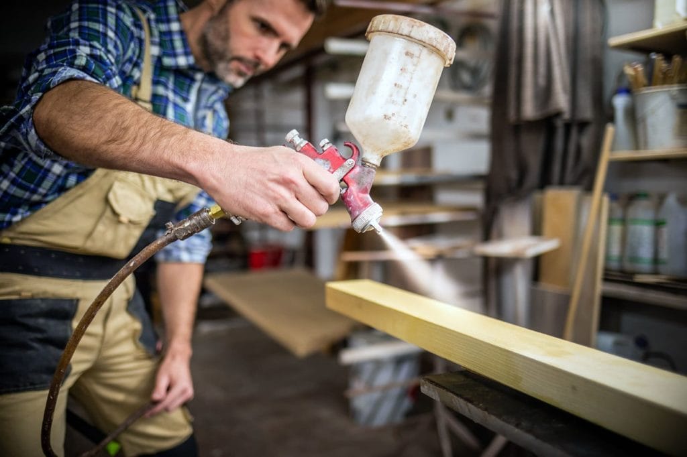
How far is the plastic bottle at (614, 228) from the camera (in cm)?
233.8
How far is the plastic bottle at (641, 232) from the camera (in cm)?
224.2
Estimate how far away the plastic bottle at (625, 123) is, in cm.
231.4
